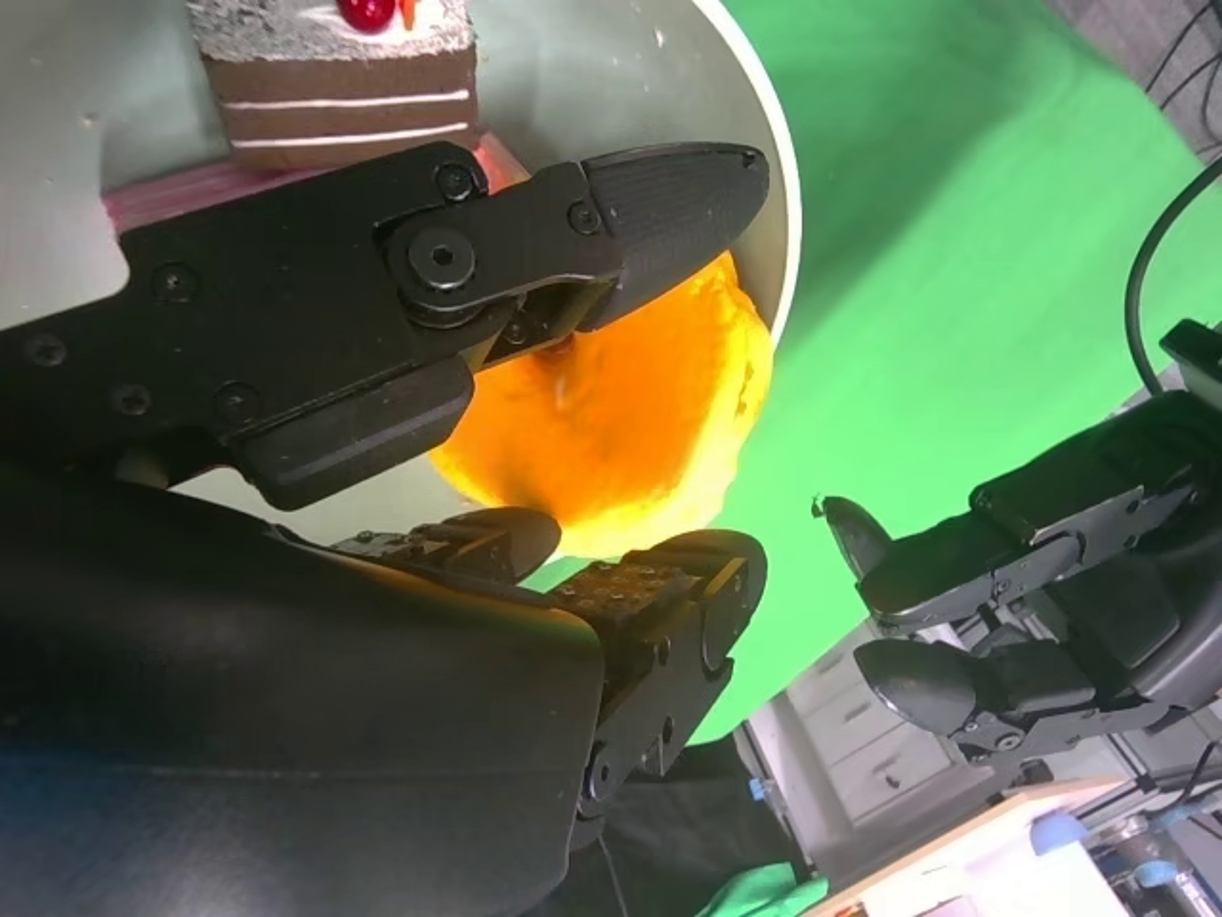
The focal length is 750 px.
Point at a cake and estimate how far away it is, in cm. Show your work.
Pixel: (344, 86)
Opposite edges: (210, 85), (474, 85)
Apparent size = 474 − 210 = 264 px
Physical size ≈ 5.9 cm
Distance from the camera = focal length × physical size / apparent size = 750 × 5.9 / 264 = 16.8 cm
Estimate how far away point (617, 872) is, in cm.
101.5
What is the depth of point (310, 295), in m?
0.073
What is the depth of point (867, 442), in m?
0.440
